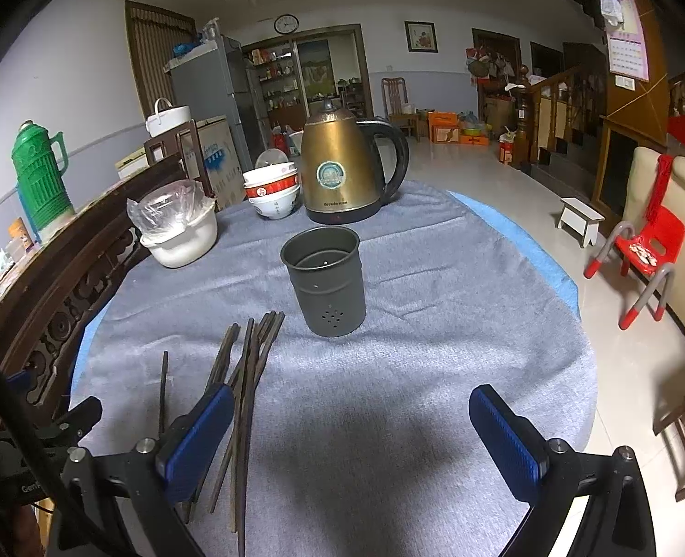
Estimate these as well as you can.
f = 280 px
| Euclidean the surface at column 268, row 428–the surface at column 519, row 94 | 3335 millimeters. |
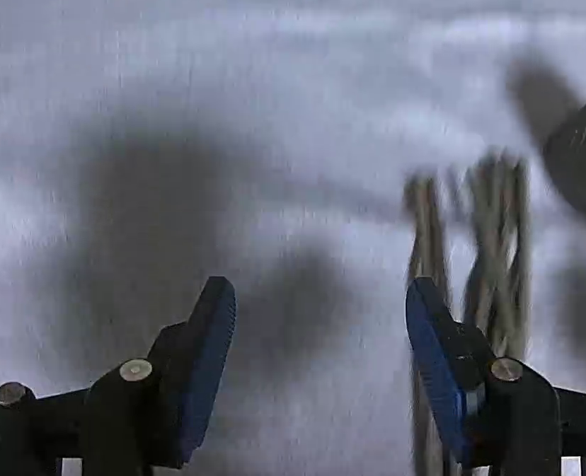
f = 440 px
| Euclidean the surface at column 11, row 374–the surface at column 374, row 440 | 172 millimeters. |
